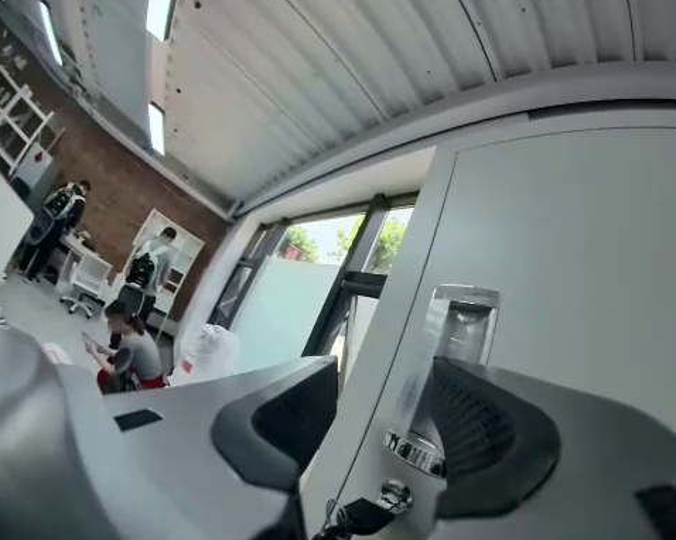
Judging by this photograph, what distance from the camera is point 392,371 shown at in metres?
0.12

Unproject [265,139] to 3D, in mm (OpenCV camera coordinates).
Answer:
(-783, -1299, 1961)

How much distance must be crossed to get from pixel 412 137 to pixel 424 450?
1.33 m

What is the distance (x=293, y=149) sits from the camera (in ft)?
6.35

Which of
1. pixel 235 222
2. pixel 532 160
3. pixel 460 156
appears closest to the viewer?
pixel 532 160

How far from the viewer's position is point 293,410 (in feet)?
0.22

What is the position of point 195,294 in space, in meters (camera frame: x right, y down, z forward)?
(-2.394, 0.429, 3.411)

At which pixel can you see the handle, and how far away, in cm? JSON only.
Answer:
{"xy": [463, 328], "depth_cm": 10.3}

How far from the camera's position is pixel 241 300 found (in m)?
2.64

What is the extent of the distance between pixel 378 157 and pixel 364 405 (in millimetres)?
1430

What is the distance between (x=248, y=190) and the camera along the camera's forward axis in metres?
3.29

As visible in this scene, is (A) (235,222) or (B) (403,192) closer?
(B) (403,192)

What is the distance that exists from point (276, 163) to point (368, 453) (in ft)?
8.68

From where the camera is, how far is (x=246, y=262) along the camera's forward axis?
3.15 meters

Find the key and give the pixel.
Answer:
(351, 518)

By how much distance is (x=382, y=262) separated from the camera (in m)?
1.33

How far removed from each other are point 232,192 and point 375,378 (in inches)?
169.87

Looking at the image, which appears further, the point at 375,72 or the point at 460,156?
the point at 375,72

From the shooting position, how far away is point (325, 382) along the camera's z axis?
89 millimetres
